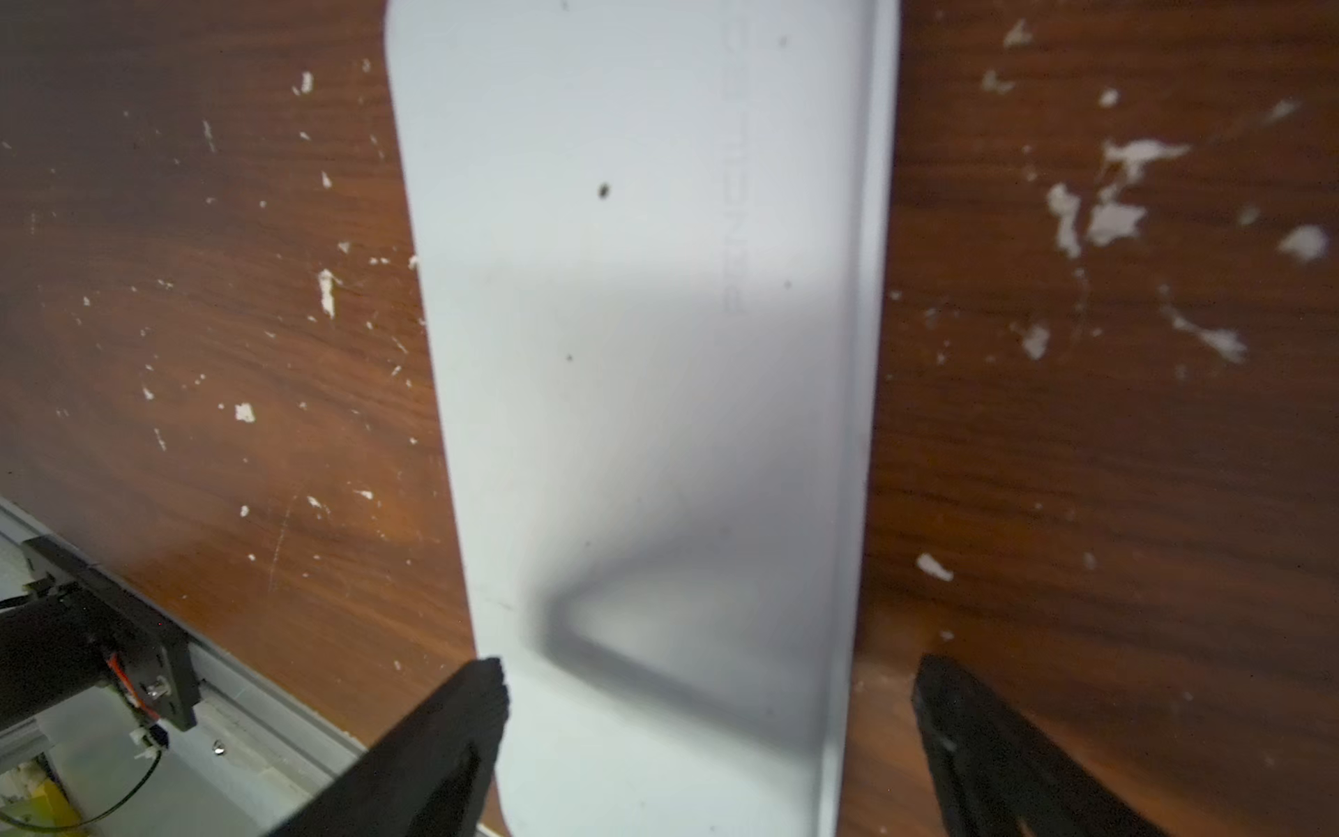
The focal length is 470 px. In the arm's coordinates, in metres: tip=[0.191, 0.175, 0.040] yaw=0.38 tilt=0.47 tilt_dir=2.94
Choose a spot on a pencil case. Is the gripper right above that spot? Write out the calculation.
Pencil case: pixel (639, 291)
Where the gripper would land: (731, 607)
Gap right in the picture ≈ -0.013 m
Gap up in the picture ≈ 0.073 m
Picture right, in the arm's axes = (cos(yaw), sin(yaw)) = (cos(0.38), sin(0.38)) = (0.929, 0.371)
Picture up, in the arm's axes = (-sin(yaw), cos(yaw)) = (-0.371, 0.929)
Move = gap right · picture right + gap up · picture up = -0.013 · (0.929, 0.371) + 0.073 · (-0.371, 0.929) = (-0.039, 0.063) m
Goal = tip + move = (0.191, 0.175) + (-0.039, 0.063) = (0.152, 0.238) m
Length of the move = √((-0.039)² + 0.063²) = 0.074 m
Lined up (within 0.02 m)? 0.074 ≥ 0.02, so no
